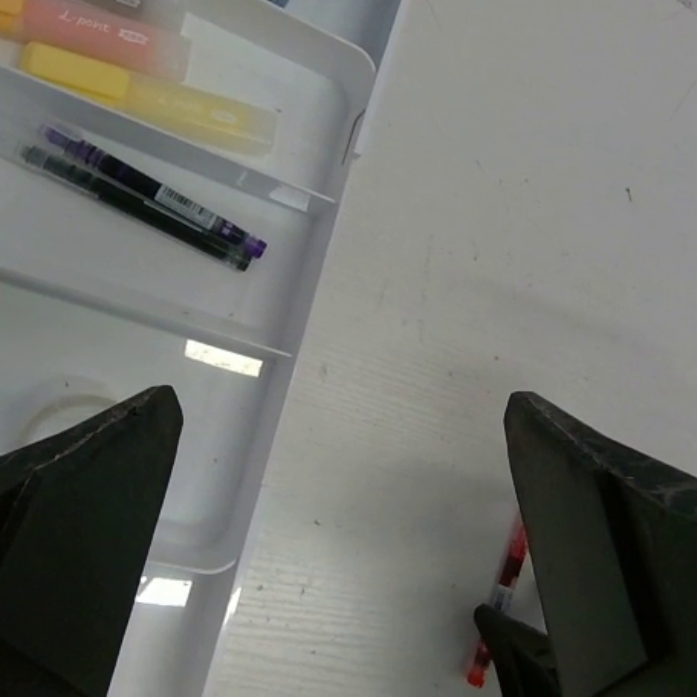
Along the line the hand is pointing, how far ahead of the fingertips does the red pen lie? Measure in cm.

2.4

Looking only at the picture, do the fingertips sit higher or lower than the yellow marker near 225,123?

lower

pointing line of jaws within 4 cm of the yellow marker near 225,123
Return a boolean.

false

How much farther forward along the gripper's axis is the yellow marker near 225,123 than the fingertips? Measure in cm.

18.8

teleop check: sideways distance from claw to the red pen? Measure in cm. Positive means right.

8.9

